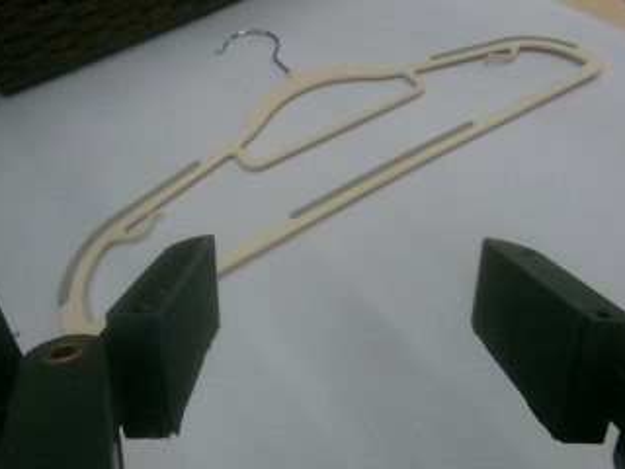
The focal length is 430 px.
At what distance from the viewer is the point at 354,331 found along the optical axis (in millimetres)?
217

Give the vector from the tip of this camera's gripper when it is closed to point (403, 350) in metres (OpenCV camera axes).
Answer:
(0.038, 0.051, 0.099)

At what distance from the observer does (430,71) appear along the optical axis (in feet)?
1.107

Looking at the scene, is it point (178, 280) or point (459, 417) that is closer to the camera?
point (178, 280)

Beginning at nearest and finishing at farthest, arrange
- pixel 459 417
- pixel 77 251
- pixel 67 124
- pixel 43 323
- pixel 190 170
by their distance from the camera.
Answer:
pixel 459 417 → pixel 43 323 → pixel 77 251 → pixel 190 170 → pixel 67 124

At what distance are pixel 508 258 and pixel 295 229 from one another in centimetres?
17.0

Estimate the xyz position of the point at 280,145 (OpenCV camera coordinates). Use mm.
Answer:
(-22, -61, 292)

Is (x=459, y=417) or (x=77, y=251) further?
(x=77, y=251)

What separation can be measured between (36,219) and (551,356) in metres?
0.281

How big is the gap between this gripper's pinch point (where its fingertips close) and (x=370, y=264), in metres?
0.129

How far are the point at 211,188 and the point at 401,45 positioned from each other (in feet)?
0.681

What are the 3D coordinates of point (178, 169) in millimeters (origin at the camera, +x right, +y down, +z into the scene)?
(-89, -43, 280)

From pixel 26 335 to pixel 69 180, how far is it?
0.105 m

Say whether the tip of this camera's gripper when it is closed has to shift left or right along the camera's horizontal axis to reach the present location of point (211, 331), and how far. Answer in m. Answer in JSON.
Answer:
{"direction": "left", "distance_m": 0.030}

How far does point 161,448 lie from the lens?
188 millimetres

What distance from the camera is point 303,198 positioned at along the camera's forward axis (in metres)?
0.266

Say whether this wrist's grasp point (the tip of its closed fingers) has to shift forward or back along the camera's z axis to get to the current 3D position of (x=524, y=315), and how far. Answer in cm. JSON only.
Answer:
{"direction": "back", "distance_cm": 3.0}

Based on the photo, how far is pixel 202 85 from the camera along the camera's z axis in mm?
328

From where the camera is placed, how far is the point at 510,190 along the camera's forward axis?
268 mm

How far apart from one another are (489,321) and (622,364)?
28mm

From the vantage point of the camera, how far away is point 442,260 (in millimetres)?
240

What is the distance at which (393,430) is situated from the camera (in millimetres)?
191

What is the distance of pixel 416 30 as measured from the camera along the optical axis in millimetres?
368

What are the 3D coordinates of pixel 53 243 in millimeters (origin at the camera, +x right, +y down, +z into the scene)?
(-153, 5, 248)

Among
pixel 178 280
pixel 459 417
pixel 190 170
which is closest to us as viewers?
pixel 178 280

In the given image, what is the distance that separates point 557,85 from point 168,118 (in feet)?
0.959
